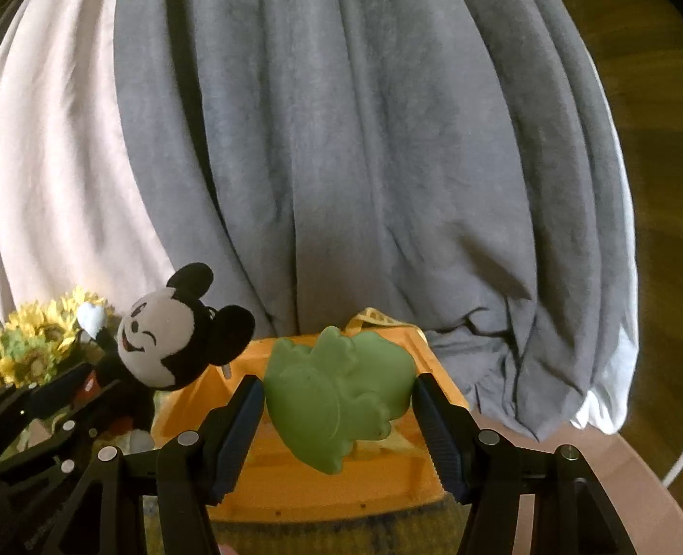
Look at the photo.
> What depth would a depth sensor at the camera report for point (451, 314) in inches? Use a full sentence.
The camera is separated from point (451, 314) by 17.0 inches.
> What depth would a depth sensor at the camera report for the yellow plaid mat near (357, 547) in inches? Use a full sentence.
The camera is separated from the yellow plaid mat near (357, 547) by 8.2 inches.
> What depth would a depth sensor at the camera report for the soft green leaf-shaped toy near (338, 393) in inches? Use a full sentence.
The camera is separated from the soft green leaf-shaped toy near (338, 393) by 3.8 inches.
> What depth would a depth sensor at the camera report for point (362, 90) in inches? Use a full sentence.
The camera is separated from point (362, 90) by 13.4 inches.
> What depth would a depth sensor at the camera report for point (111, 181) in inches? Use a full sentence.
The camera is separated from point (111, 181) by 14.0 inches.
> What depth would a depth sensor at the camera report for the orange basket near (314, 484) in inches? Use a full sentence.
The camera is separated from the orange basket near (314, 484) by 9.2 inches.
